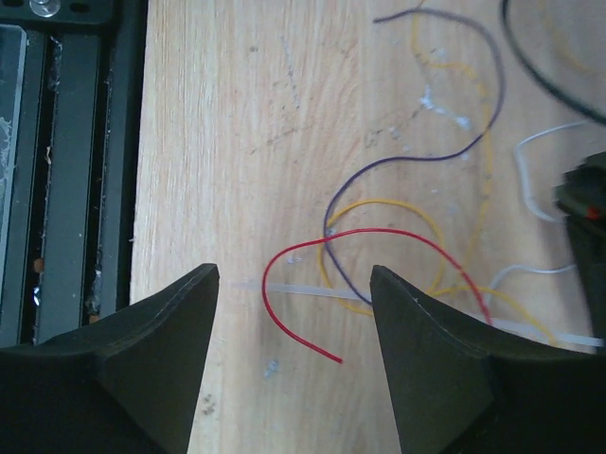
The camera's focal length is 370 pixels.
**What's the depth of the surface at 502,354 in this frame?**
Around 2.5 in

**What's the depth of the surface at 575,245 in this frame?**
Around 7.5 in

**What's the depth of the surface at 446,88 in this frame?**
Around 10.0 in

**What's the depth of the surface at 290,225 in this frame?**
Around 8.8 in

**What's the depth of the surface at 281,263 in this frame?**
Around 8.7 in

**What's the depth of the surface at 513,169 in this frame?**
Around 10.0 in

